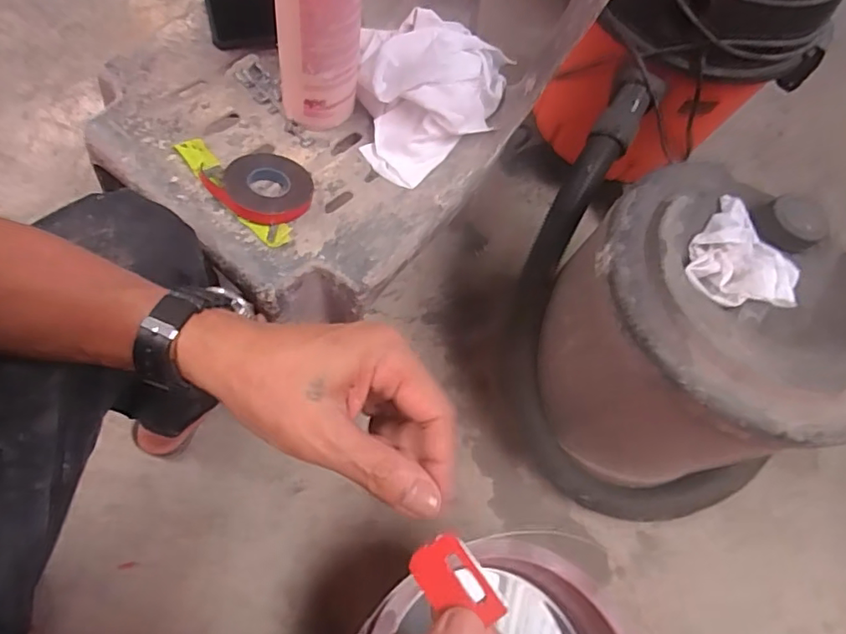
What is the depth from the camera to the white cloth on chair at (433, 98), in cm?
56.6
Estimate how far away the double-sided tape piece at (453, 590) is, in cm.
22.4
